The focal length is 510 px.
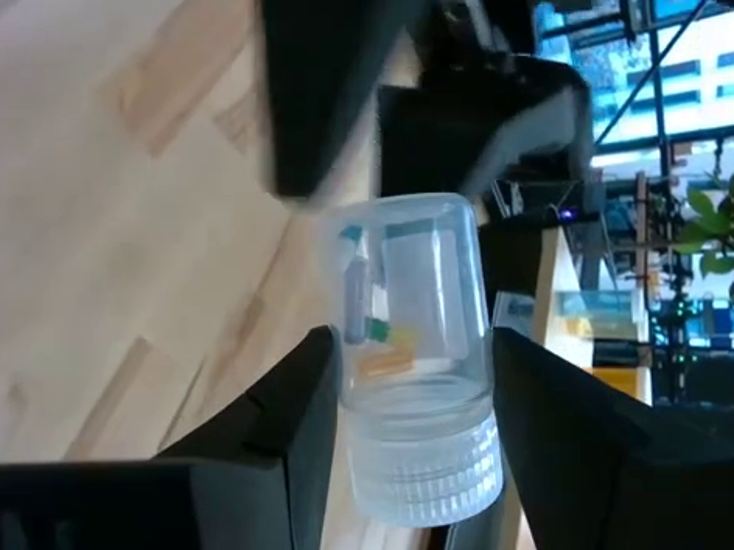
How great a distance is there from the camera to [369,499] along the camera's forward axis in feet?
0.331

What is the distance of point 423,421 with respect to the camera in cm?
9.8

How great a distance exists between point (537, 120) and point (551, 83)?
0.014 m

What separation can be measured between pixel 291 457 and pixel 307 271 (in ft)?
1.016

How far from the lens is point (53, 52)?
22.5 cm

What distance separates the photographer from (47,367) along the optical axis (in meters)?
0.220

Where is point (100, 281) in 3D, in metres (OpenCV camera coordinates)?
(-0.126, 0.003, 0.241)

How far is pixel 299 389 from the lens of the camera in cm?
7.7

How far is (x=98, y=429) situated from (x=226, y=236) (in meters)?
0.124

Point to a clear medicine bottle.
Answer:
(412,359)

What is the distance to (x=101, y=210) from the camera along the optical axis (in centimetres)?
24.2

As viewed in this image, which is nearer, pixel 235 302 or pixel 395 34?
pixel 395 34

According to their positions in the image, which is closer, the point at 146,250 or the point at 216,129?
the point at 146,250

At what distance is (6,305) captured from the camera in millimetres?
208

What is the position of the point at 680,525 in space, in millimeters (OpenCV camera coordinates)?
(31, 25, 50)

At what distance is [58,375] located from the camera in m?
0.224

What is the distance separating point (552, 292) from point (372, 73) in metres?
0.351

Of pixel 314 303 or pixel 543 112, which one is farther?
pixel 314 303
